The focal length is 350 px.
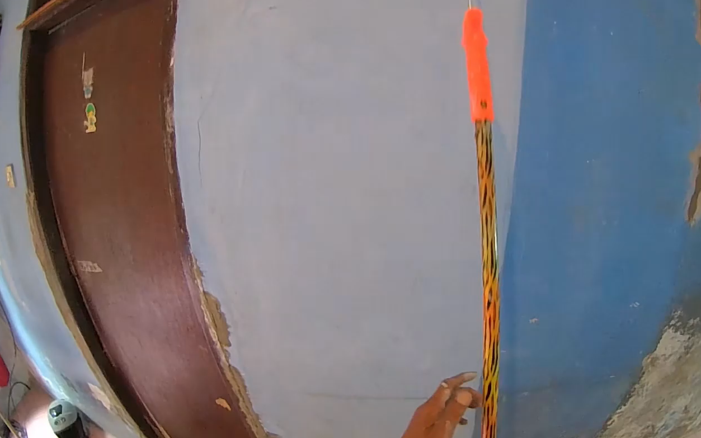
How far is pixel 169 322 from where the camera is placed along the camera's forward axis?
0.965 metres

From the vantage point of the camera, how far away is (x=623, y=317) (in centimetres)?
66.9

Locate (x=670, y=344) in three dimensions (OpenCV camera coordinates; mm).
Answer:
(979, 430, 685)

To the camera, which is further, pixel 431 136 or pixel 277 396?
pixel 277 396

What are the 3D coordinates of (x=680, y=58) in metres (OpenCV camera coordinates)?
(0.710, -0.363, 0.434)

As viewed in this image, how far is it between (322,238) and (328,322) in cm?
20.5

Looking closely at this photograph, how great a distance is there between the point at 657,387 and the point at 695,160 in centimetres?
84.7

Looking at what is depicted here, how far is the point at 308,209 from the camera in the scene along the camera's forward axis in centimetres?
69.2

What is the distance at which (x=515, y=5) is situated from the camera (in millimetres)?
486

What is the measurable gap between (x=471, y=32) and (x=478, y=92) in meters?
0.087

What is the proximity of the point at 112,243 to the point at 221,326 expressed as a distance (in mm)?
458

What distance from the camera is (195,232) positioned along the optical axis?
754mm

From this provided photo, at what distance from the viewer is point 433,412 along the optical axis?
37.3 cm

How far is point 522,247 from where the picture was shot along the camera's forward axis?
2.097 feet

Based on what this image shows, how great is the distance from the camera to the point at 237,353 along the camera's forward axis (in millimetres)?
853

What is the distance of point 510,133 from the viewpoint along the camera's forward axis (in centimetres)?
57.1

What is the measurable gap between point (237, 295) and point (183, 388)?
2.347 ft

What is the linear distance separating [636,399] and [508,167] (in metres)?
1.035

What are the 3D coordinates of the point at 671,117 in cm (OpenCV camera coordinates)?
(69.2, -22.5, 48.7)
